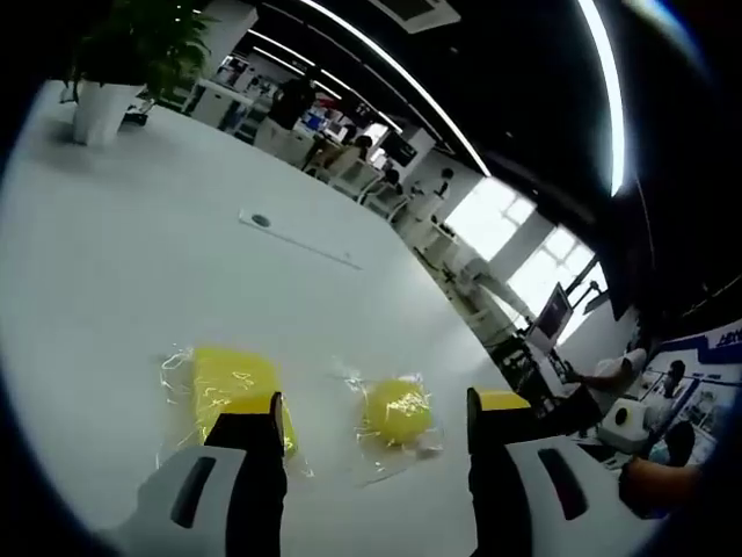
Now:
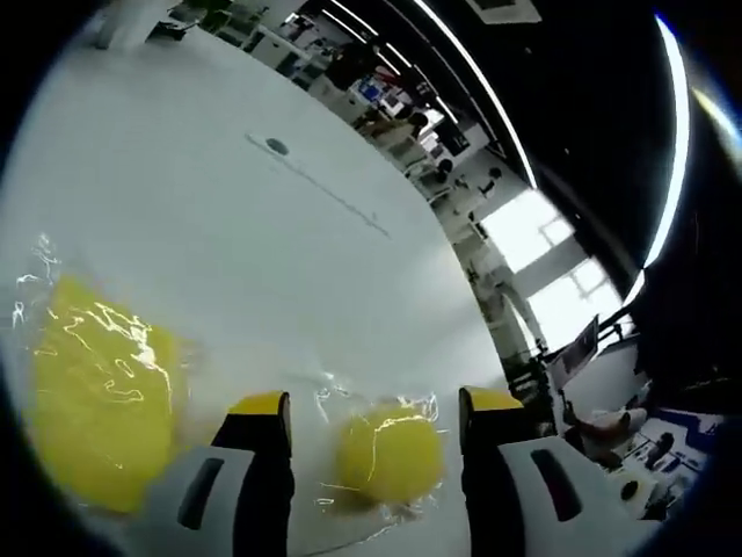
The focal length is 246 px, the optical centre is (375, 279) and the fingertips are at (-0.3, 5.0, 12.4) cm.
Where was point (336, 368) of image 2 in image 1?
[352, 364]
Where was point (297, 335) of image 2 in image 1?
[323, 350]
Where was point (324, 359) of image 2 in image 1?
[342, 360]
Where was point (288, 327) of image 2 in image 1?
[316, 346]
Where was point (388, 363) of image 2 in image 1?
[385, 357]
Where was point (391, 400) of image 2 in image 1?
[389, 379]
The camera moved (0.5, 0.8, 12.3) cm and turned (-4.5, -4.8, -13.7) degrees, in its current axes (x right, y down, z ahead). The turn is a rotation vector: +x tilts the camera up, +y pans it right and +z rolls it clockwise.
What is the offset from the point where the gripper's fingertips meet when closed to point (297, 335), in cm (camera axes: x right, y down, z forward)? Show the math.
Same point in image 1: (323, 350)
Lens distortion: small
With the camera's turn undone = (323, 350) rotated by (4.5, 4.8, 13.7) degrees = (332, 317)
Shift in x = 332 − 297 = 35 px
Pixels from centre = 332 − 375 = -43 px
Depth = (focal length × move right − pixels from centre × move ahead) ÷ shift = (246 × 0.5 − (-43) × 12.3) ÷ 35 = (123 − (-528.9)) ÷ 35 = 651.9 ÷ 35 = 18.6 cm
Right of the camera ≈ -6.2 cm
Down from the camera ≈ 4.5 cm
Offset = (right, down, depth) − fingertips = (-6.2, 4.5, 18.6) − (-0.3, 5.0, 12.4) = (-5.9, -0.5, 6.2) cm
Would the fingertips close on that exact spot? no
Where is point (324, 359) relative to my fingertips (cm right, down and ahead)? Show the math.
Same point in image 1: (342, 360)
Lens distortion: too large to triangulate
Depth by eye ≈ 18.4 cm
Right of the camera ≈ -4.0 cm
Down from the camera ≈ 6.3 cm
Offset = (right, down, depth) − fingertips = (-4.0, 6.3, 18.4) − (-0.3, 5.0, 12.4) = (-3.7, 1.3, 6.0) cm
Would the fingertips close on that exact spot? no
